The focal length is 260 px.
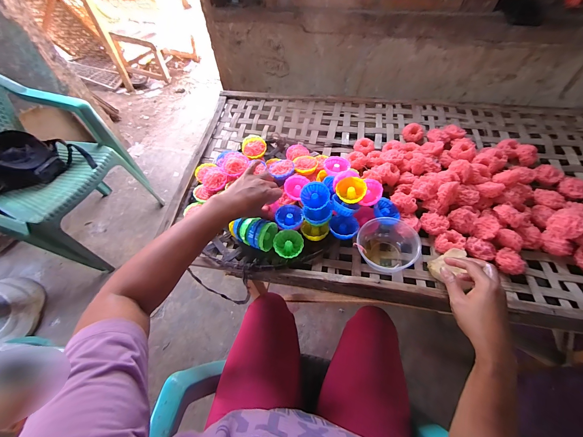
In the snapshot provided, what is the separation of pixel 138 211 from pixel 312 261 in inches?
51.31

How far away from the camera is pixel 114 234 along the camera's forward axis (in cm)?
140.1

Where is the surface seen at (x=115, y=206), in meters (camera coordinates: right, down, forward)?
(-1.010, -0.067, 1.499)

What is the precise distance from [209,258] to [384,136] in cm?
56.4

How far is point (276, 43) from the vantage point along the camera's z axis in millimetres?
887

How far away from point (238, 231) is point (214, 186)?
140mm

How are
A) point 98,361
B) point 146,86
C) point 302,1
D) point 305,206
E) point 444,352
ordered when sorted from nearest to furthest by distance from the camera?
point 98,361, point 305,206, point 302,1, point 444,352, point 146,86

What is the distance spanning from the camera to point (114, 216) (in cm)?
146.3

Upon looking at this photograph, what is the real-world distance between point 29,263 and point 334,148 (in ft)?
5.412

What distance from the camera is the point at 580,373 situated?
88.2 centimetres

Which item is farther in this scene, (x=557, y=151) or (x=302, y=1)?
(x=302, y=1)

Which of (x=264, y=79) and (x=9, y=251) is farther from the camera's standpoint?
(x=9, y=251)

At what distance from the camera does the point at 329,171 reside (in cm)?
60.6

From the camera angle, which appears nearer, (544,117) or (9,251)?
(544,117)

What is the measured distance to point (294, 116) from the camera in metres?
0.802

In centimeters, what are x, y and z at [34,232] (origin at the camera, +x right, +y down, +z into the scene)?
(-94.0, 5.3, 95.2)

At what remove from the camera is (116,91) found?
7.088ft

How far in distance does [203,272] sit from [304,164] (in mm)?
847

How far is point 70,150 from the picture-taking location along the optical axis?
1115mm

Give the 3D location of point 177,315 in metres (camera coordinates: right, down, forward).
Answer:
(-0.497, 0.424, 1.136)

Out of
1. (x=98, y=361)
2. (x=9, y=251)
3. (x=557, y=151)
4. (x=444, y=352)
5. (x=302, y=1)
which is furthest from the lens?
(x=9, y=251)

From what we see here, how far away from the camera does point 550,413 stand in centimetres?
85.5

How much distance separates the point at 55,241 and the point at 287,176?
3.336 ft
